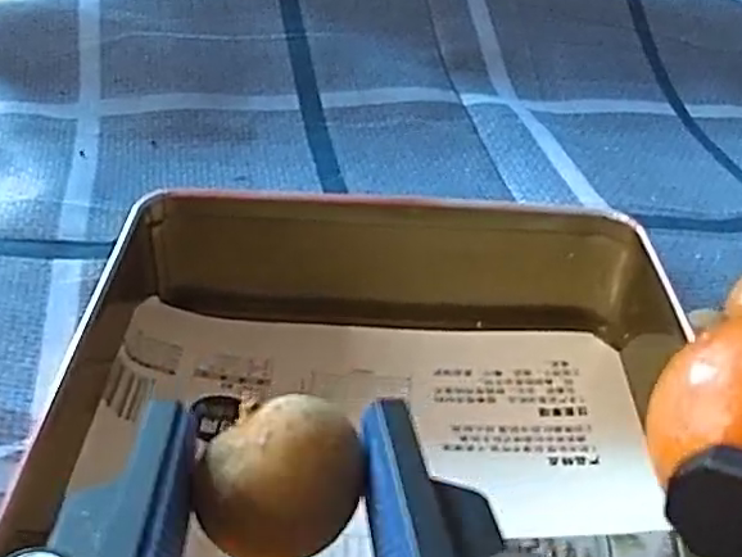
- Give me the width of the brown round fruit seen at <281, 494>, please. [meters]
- 0.027 m.
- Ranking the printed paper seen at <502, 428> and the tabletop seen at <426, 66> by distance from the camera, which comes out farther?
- The tabletop.
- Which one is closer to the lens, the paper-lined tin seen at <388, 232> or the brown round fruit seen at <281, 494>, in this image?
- The brown round fruit.
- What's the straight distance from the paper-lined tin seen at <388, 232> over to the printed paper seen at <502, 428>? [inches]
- 2.6 in.
